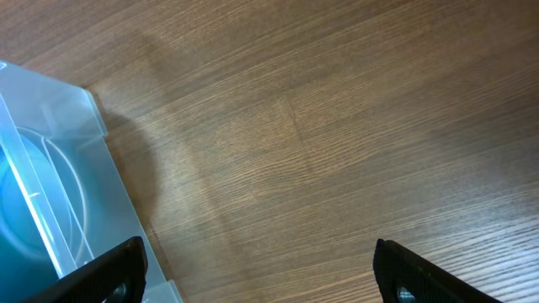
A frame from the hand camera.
Taken left-right from the claw, the container at (68,215) is located 0.179 metres to the left.
In the pointing direction, the distance still to close between the jaws and the container at (68,215) is 0.124 metres.
